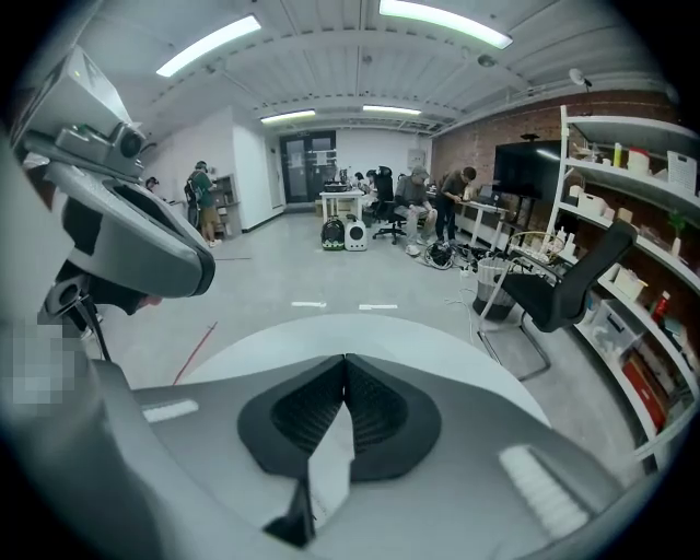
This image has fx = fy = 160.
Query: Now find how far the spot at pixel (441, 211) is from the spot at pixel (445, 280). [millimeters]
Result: 1232
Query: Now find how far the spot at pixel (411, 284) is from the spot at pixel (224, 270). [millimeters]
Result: 2124
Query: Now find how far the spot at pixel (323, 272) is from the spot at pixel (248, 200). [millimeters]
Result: 2755
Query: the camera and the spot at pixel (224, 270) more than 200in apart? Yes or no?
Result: no
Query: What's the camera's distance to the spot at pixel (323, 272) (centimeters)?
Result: 166.7
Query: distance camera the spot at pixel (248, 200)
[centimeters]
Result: 300.7
